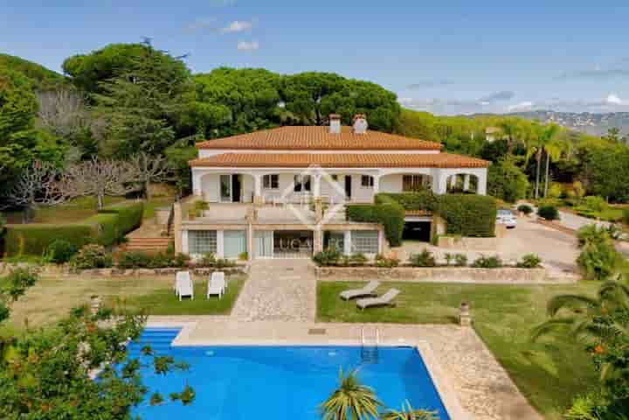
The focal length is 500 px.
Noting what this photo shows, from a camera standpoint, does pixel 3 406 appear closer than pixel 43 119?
Yes

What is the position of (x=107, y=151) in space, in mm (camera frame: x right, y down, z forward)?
(-17781, -5000, 42688)

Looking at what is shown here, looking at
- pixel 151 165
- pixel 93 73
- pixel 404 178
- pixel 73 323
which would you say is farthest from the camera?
pixel 93 73

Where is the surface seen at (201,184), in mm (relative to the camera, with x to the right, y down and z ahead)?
(-7705, -1755, 33781)

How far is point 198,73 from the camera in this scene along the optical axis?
55438 millimetres

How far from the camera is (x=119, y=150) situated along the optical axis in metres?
42.3

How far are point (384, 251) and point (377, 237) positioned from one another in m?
0.84

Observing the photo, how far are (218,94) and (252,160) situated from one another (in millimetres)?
16259

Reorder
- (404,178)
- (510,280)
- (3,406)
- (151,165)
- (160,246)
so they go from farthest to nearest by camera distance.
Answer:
(151,165) > (404,178) > (160,246) > (510,280) > (3,406)

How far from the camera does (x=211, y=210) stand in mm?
29500

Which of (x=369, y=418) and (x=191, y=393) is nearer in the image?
(x=191, y=393)

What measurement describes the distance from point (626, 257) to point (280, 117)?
33393mm

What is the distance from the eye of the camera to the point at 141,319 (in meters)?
8.09

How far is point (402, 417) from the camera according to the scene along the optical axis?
29.7 ft

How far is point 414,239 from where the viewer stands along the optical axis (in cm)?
3123

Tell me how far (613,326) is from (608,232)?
683 inches

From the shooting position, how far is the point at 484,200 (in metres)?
28.8

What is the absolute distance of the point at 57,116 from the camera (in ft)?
147

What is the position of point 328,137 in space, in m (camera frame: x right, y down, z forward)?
(1.09, -5.43, 37.38)

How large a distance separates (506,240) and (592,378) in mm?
18534

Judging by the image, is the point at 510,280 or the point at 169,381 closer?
the point at 169,381

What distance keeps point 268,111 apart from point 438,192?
2388 centimetres

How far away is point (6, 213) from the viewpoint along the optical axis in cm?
3553
